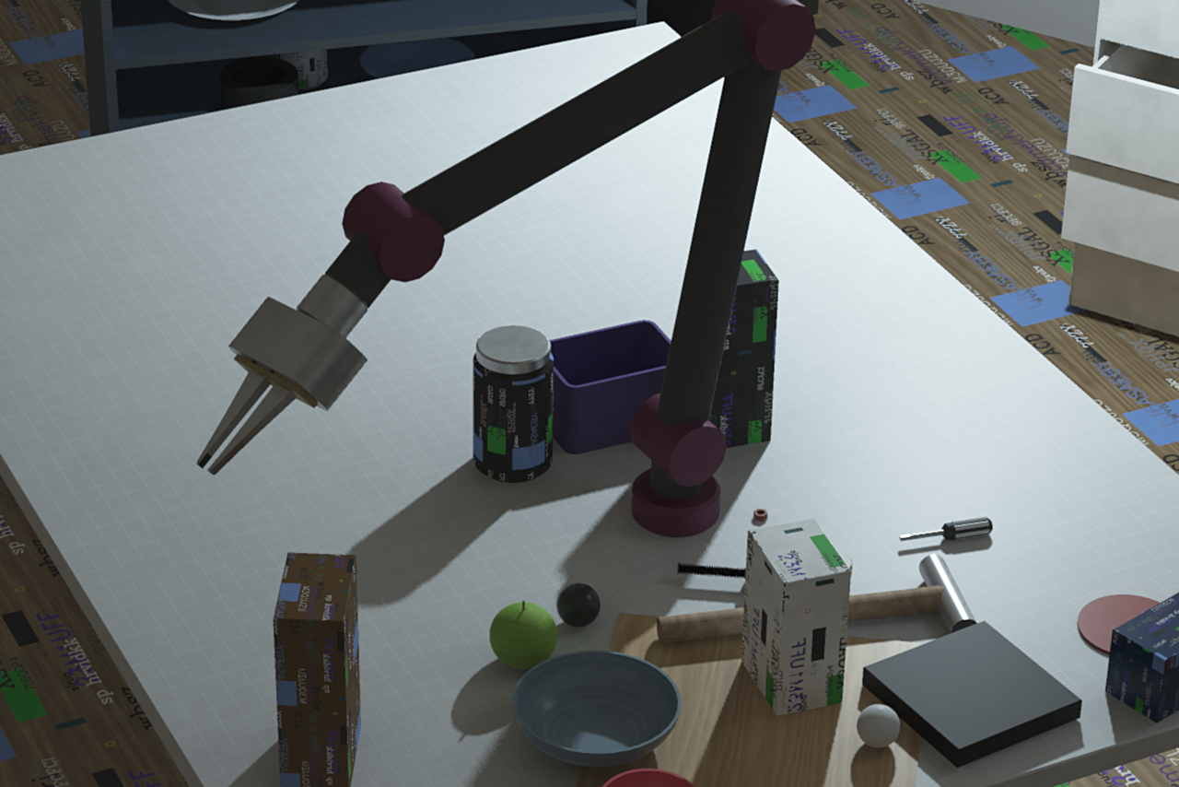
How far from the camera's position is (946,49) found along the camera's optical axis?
5.74m

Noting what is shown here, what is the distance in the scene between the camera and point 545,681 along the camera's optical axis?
3.13 meters

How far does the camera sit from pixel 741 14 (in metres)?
3.15

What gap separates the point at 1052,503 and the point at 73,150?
1.33 meters

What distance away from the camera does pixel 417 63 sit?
500.4cm

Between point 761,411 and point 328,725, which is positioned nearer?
point 328,725

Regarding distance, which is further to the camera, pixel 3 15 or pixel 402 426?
pixel 3 15

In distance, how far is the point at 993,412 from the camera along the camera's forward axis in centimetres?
359.7

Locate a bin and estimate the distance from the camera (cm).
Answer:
(604, 382), 348.3 cm

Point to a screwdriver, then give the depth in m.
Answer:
(957, 530), 3.381 m

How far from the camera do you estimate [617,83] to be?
313.4 centimetres

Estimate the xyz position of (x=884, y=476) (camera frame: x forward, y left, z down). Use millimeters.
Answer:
(3488, -306, 86)

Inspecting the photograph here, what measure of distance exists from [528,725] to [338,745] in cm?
19.0

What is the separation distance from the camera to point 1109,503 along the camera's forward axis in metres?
3.45

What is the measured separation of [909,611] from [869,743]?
0.22 meters

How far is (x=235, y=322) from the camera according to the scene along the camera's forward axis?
3.73m

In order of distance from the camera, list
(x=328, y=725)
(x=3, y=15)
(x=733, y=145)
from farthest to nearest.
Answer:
(x=3, y=15), (x=733, y=145), (x=328, y=725)

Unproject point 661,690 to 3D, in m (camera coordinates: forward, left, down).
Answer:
(3.121, -0.067, 0.276)

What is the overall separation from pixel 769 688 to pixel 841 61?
269.7 centimetres
